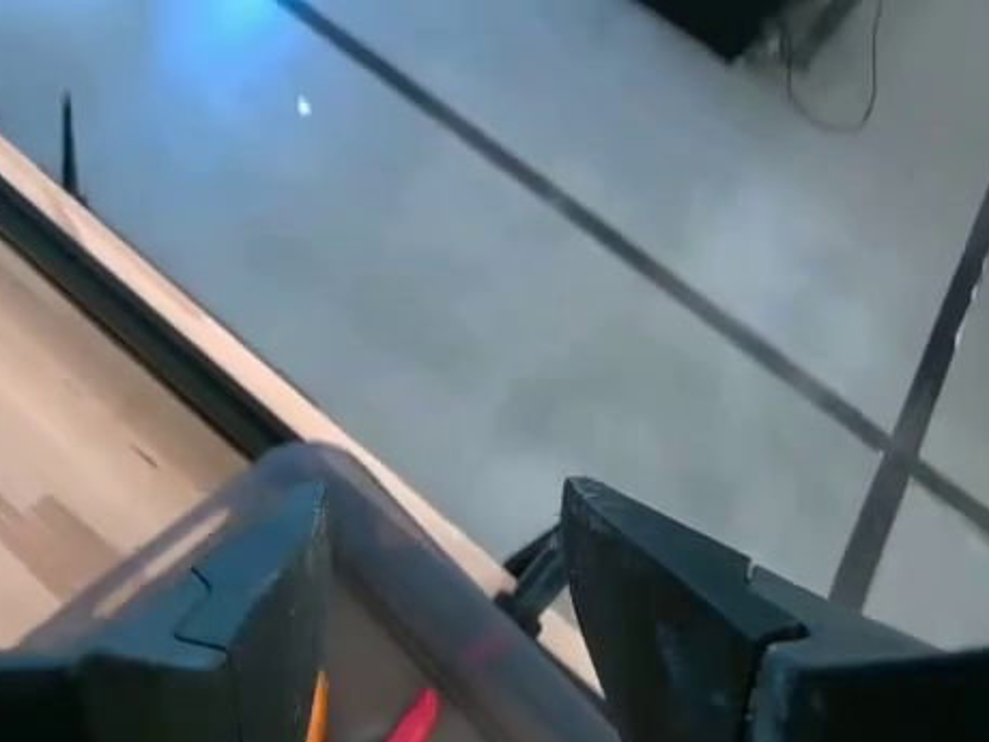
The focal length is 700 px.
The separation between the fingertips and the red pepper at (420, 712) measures 8 inches.
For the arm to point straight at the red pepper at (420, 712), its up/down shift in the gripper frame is 7 inches down.
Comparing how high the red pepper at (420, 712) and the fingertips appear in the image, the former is lower.
